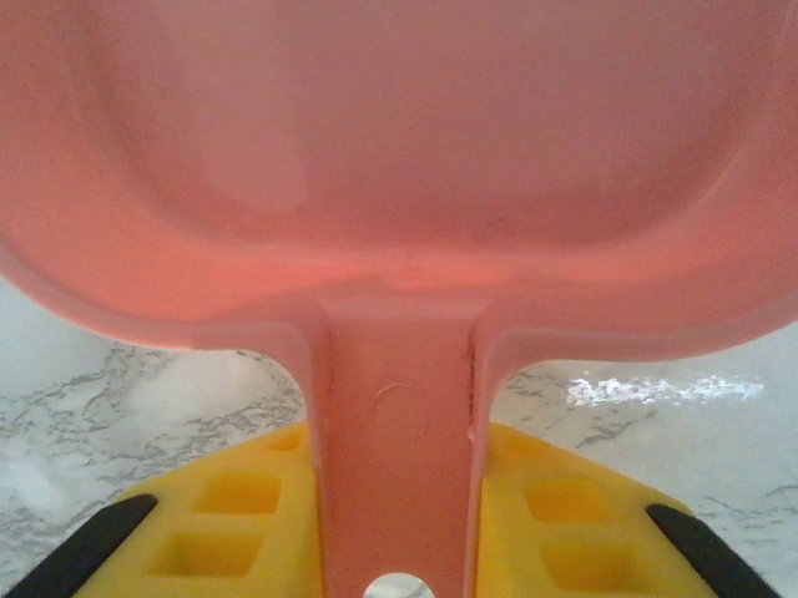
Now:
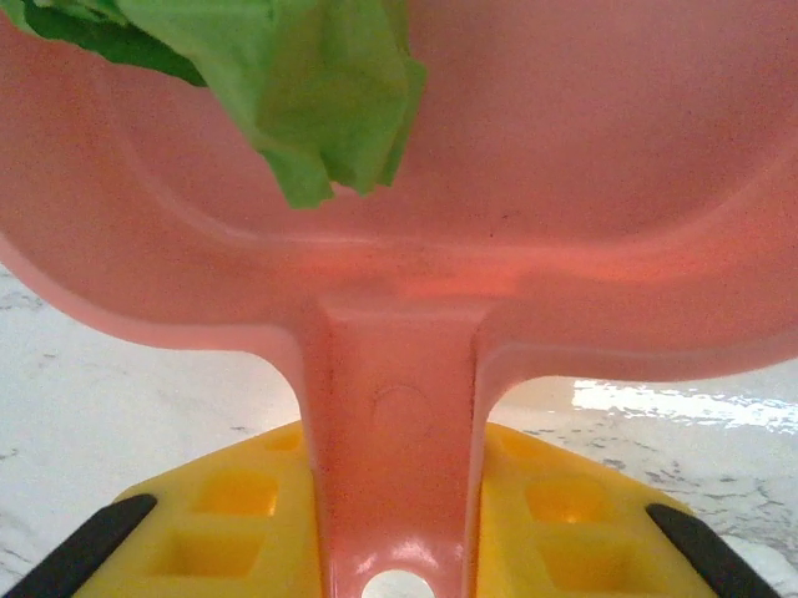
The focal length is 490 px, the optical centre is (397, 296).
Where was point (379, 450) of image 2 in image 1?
moved
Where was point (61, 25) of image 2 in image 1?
out of view
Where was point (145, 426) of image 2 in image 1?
out of view
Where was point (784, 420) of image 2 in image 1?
out of view
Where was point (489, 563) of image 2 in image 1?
on the gripper
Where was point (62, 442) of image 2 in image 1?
out of view
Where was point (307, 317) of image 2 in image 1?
moved
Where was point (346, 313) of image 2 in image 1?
moved
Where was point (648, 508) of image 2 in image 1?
on the gripper
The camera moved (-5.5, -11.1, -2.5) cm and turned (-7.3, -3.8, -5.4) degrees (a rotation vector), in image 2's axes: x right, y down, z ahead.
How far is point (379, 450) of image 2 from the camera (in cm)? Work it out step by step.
Match in image 1: it moved, so can't triangulate
Depth by eye ≈ 7.8 cm
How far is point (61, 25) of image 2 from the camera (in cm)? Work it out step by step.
Match in image 1: out of view, so can't triangulate
Depth by eye ≈ 7.0 cm
